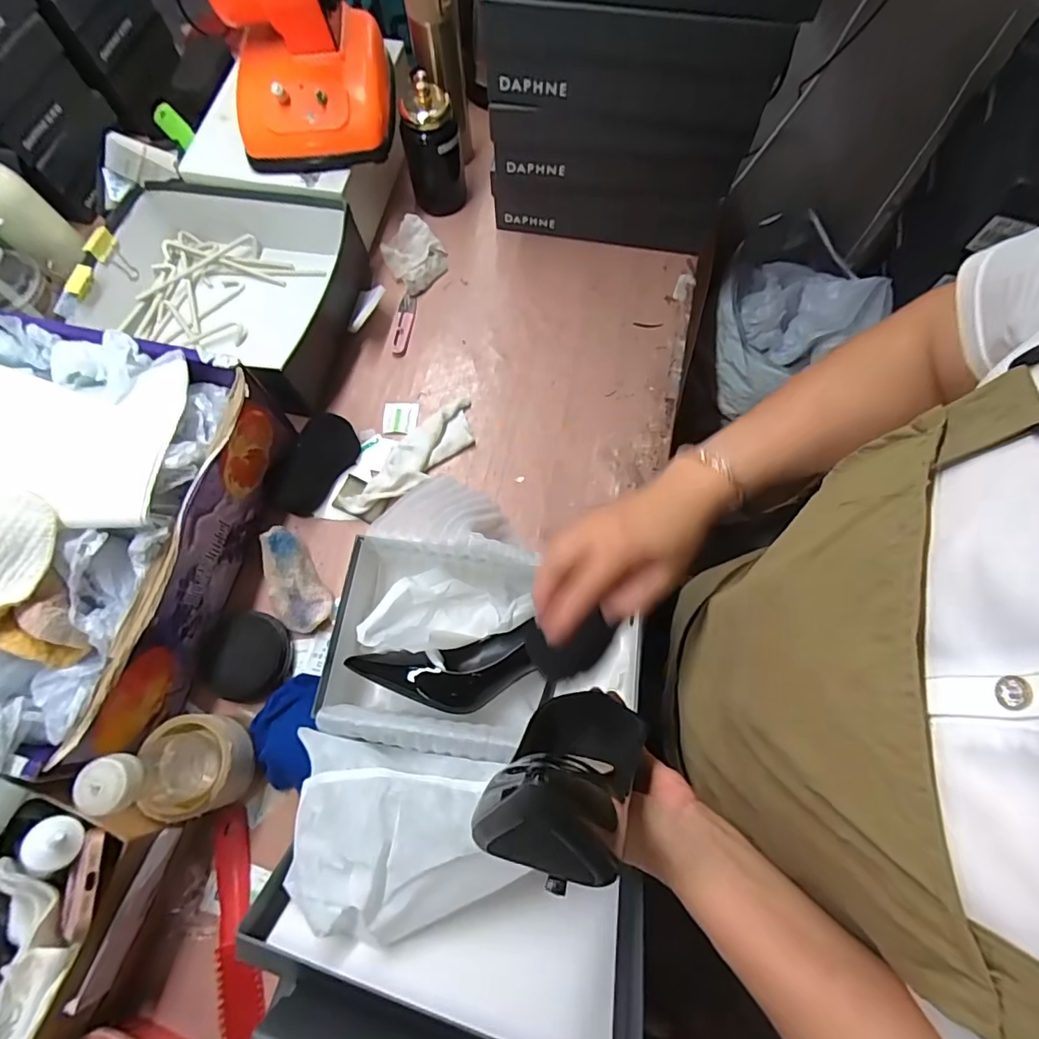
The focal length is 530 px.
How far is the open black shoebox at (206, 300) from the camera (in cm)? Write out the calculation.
Opposite edges: (111, 228), (349, 325)
Real size ≈ 33.7 cm
Size in pixels = √((349 - 111)² + (325 - 228)²) = 257 px
Distance from the camera = focal length · real size / size in pixels = 530 · 33.7 / 257 = 69.5 cm
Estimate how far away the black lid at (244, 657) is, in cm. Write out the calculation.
Opposite edges: (197, 657), (293, 657)
Real size ≈ 10.4 cm
Size in pixels = 293 - 197 = 96 px
Distance from the camera = focal length · real size / size in pixels = 530 · 10.4 / 96 = 57.4 cm
